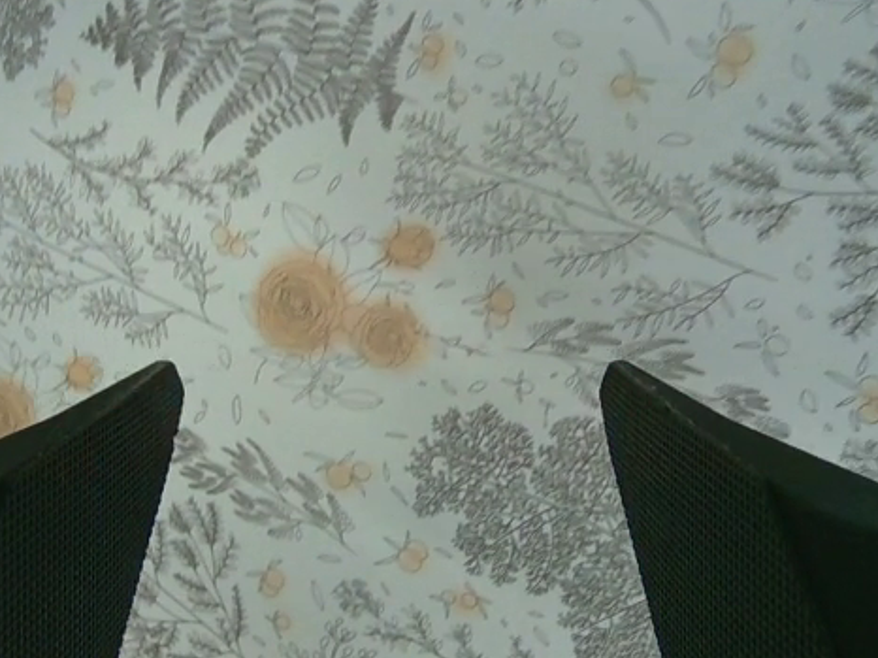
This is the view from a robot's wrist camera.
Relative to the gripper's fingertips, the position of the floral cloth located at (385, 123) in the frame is higher.
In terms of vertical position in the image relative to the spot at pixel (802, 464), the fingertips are further up.
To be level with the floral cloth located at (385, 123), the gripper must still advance 6.7 inches.
